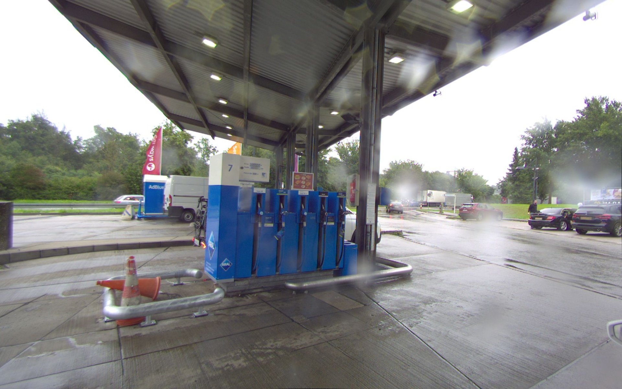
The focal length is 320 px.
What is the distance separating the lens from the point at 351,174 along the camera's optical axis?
6.47m

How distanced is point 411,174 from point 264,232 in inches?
2875

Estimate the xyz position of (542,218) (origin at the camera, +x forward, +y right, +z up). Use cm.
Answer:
(2007, 1444, -132)

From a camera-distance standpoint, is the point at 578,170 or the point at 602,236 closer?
the point at 602,236

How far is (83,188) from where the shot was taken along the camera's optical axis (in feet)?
122

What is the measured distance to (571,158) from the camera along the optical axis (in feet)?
144

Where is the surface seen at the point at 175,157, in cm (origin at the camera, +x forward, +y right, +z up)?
(4136, -1783, 495)

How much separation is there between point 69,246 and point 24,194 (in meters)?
36.0

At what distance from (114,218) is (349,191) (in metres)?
16.5

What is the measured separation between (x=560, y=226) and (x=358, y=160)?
65.5ft

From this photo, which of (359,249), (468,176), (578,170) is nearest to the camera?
(359,249)

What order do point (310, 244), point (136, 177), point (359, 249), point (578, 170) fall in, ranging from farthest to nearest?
point (578, 170) → point (136, 177) → point (359, 249) → point (310, 244)

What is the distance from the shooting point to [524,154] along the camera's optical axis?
5042 cm

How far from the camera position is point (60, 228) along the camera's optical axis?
40.3ft

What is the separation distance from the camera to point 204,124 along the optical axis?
66.7 ft

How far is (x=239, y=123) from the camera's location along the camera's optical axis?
1992 cm

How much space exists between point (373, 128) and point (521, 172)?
48.6 metres

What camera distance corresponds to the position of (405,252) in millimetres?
8494

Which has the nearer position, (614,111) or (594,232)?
(594,232)

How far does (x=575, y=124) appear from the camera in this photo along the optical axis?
42.9 meters

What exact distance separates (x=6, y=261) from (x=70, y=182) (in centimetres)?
3723

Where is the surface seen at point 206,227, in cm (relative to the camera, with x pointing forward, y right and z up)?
(475, -160, -43)

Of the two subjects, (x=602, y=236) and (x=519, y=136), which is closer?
(x=602, y=236)
